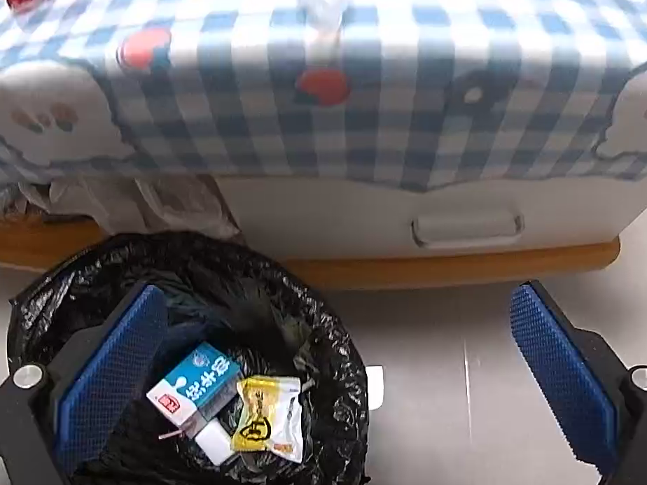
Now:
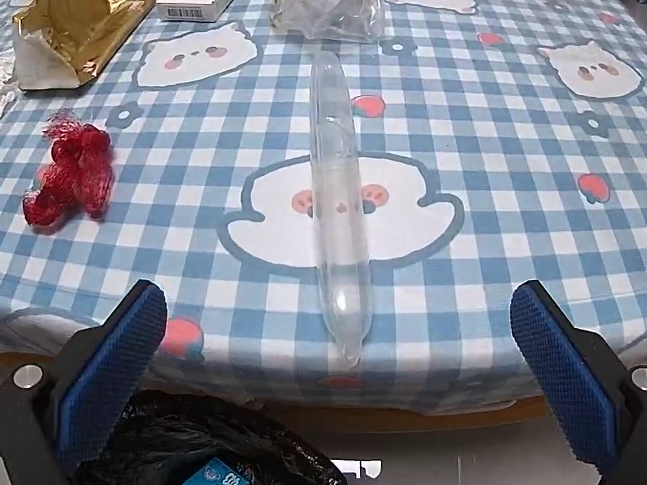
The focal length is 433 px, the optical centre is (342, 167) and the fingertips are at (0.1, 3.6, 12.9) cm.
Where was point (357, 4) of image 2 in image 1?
out of view
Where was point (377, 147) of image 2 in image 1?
out of view
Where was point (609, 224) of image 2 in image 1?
out of view
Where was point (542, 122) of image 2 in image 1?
out of view
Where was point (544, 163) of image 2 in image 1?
out of view
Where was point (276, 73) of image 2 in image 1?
out of view
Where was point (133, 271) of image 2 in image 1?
[108, 10]
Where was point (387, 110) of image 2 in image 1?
out of view
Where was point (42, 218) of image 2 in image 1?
out of view
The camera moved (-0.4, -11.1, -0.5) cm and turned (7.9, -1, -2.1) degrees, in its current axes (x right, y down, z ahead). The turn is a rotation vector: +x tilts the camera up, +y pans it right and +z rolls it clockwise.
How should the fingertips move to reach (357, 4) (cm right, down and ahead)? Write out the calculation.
In image 1: out of view, so can't triangulate
Depth by eye ≈ 31.1 cm
Right of the camera ≈ 1.1 cm
Down from the camera ≈ -12.3 cm
From the fingertips = (right, down, depth) − fingertips = (1.1, -12.3, 31.1) − (0.1, 3.6, 12.9) = (1.0, -15.9, 18.2) cm
Between the fingers? no
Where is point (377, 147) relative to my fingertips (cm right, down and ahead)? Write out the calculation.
In image 1: out of view, so can't triangulate
Depth by eye ≈ 26.1 cm
Right of the camera = (x − centre x) × depth ÷ focal length = (377 − 342) × 26.1 ÷ 433 = 2.1 cm
Down from the camera = (y − centre y) × depth ÷ focal length = (147 − 167) × 26.1 ÷ 433 = -1.2 cm
From the fingertips = (right, down, depth) − fingertips = (2.1, -1.2, 26.1) − (0.1, 3.6, 12.9) = (2.0, -4.8, 13.2) cm
Between the fingers? no
